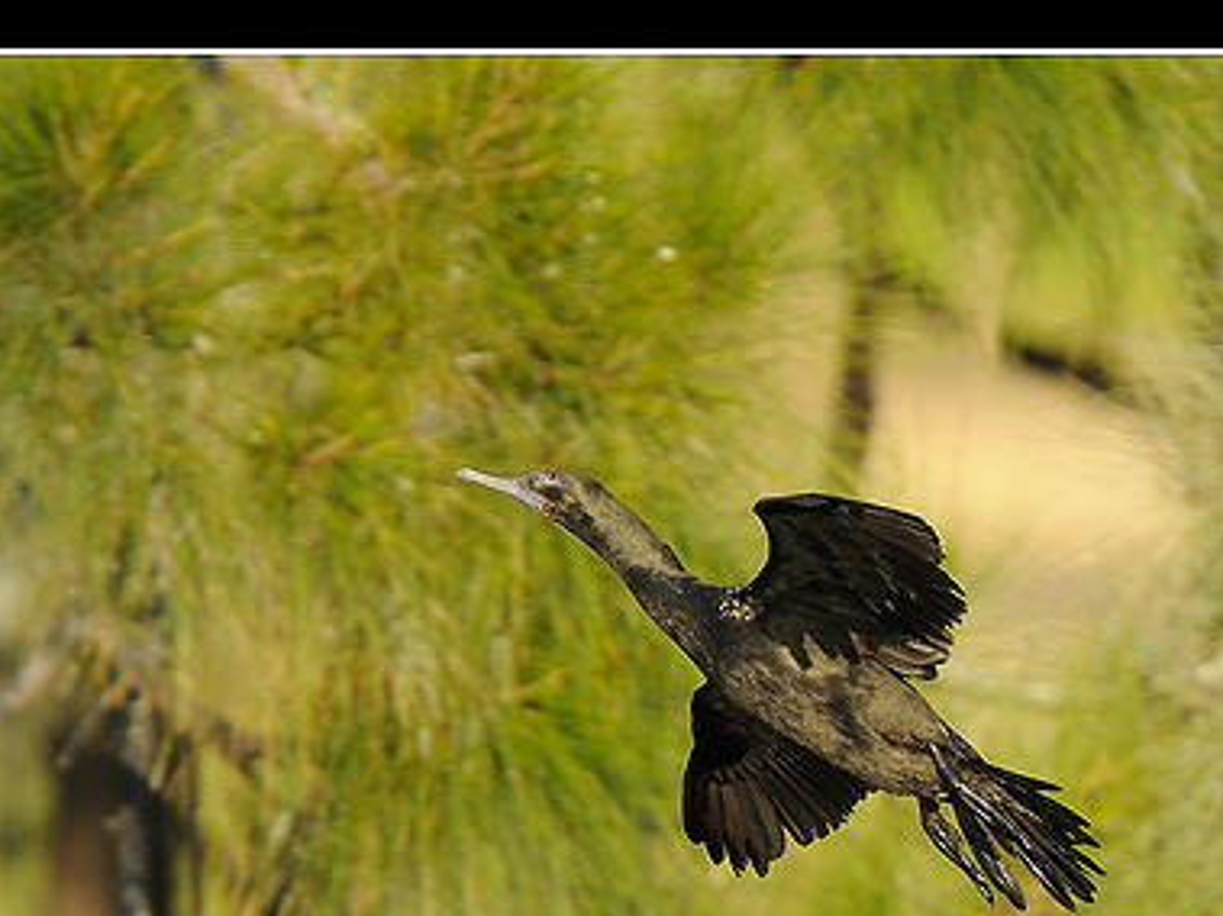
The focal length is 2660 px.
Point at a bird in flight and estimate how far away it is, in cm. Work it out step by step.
Position in the image: (824, 688)
Endpoints: (463, 469), (1089, 901)
Apparent size = √((1089 - 463)² + (901 - 469)²) = 761 px
True size ≈ 59.0 cm
Distance from the camera = focal length × true size / apparent size = 2660 × 59.0 / 761 = 206.2 cm
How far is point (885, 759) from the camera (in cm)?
205.9
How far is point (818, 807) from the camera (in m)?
2.270
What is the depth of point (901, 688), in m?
2.053
